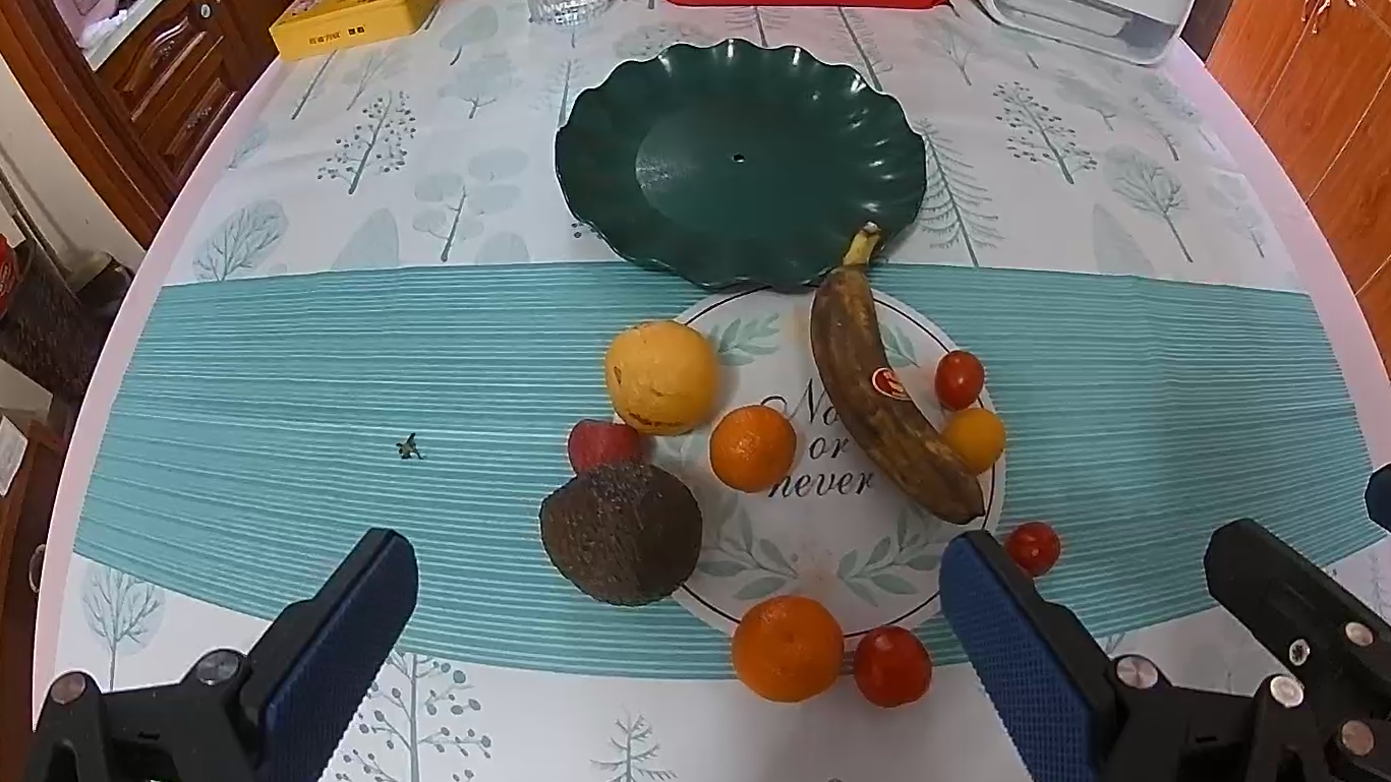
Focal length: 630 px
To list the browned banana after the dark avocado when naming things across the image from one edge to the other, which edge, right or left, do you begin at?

left

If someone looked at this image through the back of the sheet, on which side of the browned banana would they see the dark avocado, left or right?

right

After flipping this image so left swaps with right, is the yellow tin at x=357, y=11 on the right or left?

right

